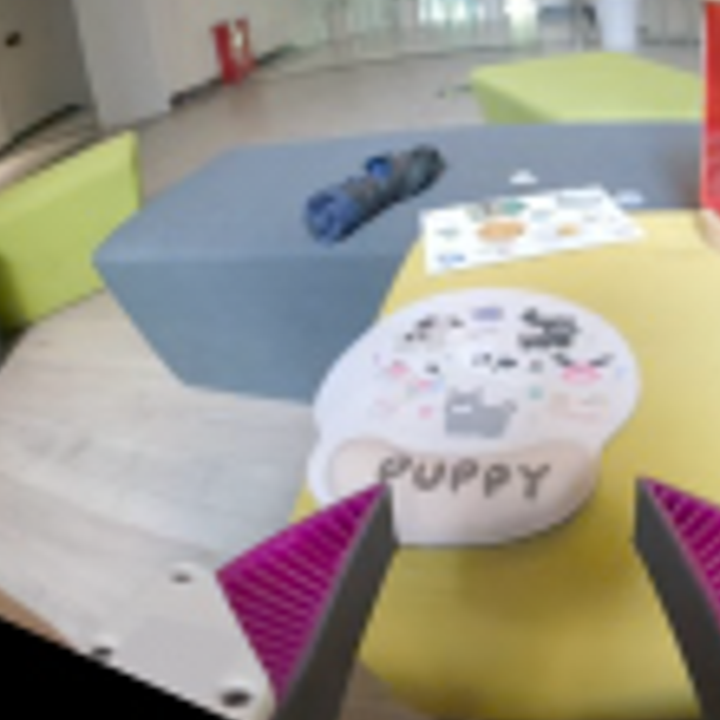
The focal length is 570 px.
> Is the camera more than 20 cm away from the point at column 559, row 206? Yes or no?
yes
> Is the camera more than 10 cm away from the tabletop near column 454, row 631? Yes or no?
yes
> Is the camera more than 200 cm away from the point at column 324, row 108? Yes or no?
yes
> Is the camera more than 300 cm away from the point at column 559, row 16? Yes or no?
yes
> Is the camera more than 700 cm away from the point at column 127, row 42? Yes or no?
no
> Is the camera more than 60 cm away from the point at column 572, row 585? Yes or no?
no
